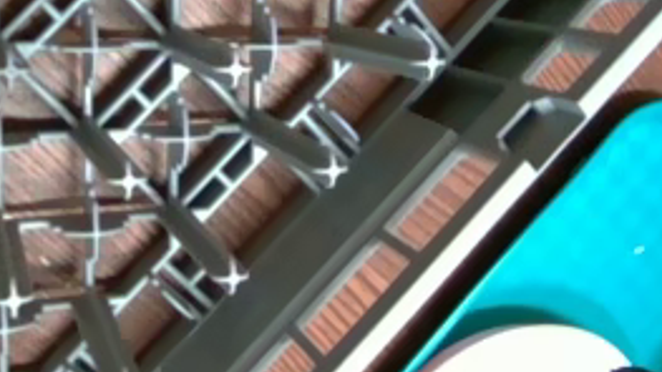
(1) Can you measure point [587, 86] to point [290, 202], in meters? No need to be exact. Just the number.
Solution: 0.14
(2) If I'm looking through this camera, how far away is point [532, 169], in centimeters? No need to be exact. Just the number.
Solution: 32
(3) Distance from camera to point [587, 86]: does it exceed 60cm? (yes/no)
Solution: no
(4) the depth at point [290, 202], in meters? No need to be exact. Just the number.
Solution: 0.39
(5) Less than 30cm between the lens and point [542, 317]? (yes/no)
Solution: no
